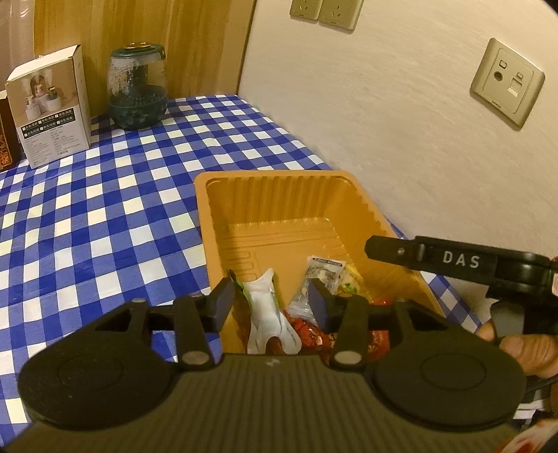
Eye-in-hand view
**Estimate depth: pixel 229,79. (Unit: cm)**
60.5 centimeters.

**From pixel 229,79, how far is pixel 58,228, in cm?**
54.0 centimeters.

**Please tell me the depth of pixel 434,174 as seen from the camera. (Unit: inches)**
12.3 inches.

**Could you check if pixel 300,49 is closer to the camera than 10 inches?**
No.

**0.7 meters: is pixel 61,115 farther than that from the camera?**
No.

